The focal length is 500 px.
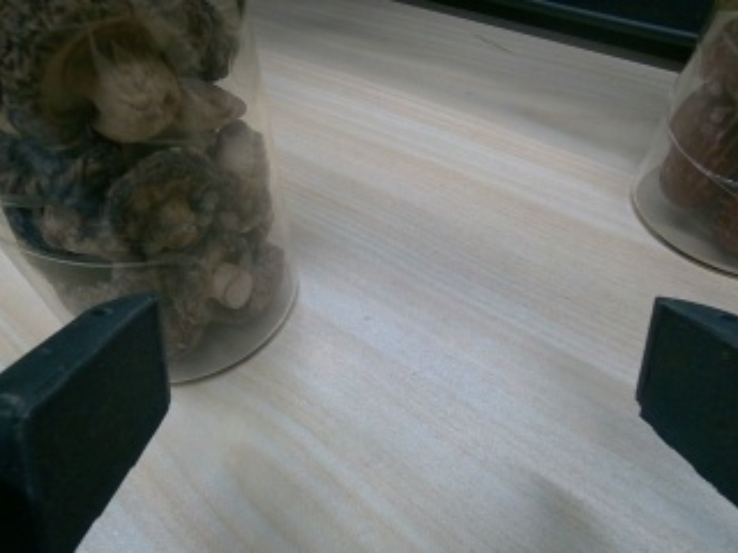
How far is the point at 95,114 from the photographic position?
8.1 centimetres

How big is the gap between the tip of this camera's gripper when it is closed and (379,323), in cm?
3.1

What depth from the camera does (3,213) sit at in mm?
92

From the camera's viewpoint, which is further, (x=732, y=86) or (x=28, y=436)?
(x=732, y=86)

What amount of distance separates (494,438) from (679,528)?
0.132 ft

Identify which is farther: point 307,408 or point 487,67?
point 487,67

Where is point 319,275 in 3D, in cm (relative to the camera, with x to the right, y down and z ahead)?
(-1.6, 0.0, 15.6)

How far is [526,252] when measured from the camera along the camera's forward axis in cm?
16.0

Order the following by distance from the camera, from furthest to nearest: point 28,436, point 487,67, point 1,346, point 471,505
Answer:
point 487,67 > point 1,346 > point 471,505 > point 28,436

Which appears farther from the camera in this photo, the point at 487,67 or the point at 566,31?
the point at 566,31

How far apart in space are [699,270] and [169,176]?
0.496 feet

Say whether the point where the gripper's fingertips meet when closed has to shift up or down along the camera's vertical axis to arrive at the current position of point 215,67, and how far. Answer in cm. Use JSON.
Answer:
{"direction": "up", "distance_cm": 4.4}

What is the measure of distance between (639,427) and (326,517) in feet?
0.25

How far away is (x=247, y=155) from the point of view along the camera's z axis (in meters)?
0.10

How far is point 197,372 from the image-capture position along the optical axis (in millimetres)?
129

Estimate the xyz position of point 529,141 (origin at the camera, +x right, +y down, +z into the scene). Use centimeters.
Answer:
(6.4, -5.4, 20.0)

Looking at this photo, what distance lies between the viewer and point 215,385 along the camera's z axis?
0.429 feet

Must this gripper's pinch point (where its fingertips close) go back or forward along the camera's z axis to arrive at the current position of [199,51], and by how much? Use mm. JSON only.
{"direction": "back", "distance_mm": 27}

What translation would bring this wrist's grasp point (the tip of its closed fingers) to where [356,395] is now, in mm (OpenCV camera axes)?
(-9, 24, 15)

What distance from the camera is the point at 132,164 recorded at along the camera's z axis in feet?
0.29

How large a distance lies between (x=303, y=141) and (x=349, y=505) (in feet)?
0.47

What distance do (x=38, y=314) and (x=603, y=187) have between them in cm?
19.1

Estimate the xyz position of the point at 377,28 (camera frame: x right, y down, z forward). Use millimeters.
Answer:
(4, -138, 277)

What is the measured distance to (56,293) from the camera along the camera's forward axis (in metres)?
0.11

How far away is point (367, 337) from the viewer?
0.457 ft

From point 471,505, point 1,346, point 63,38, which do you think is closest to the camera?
point 63,38
